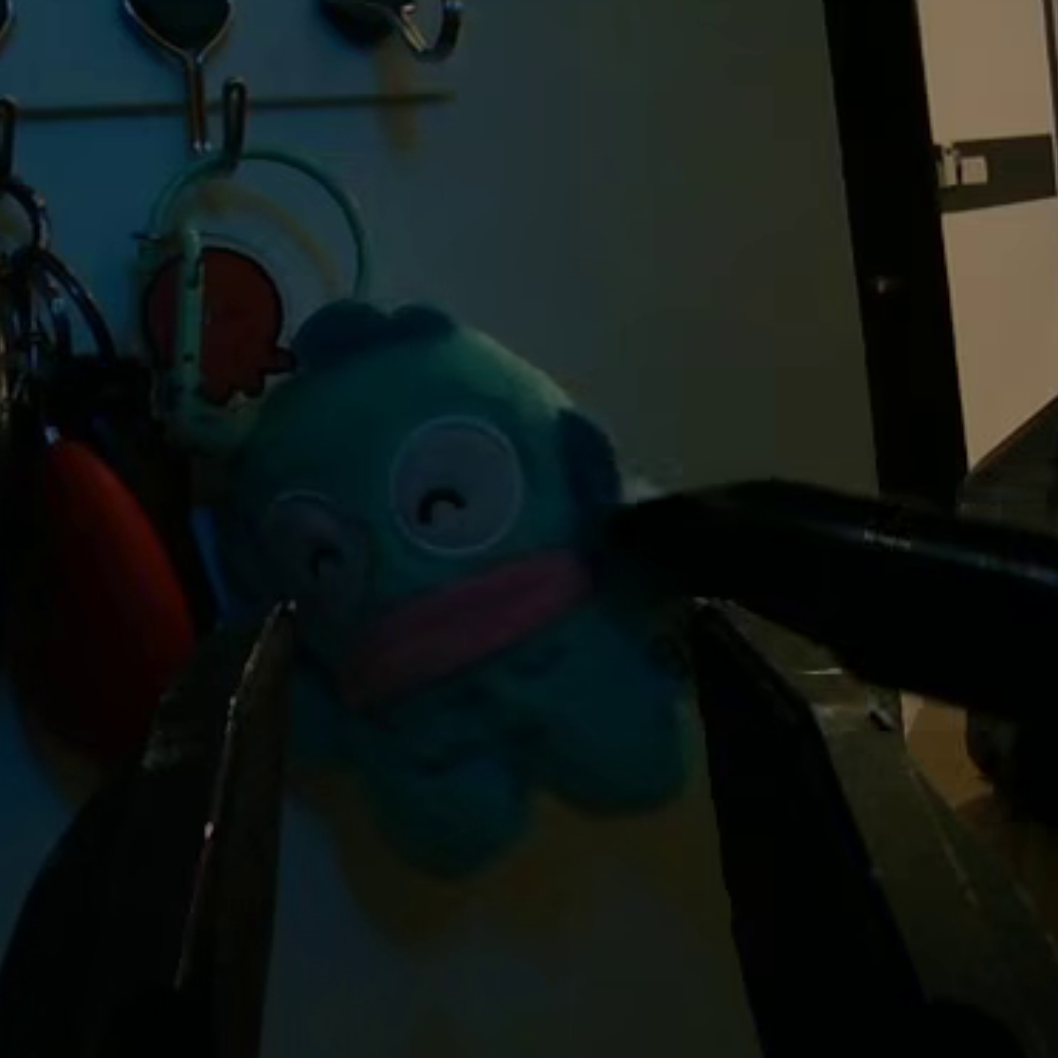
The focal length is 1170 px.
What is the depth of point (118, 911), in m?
0.072
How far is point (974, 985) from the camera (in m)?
0.065
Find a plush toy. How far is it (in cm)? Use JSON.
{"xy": [425, 490], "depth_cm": 17.9}
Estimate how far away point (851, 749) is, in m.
0.082
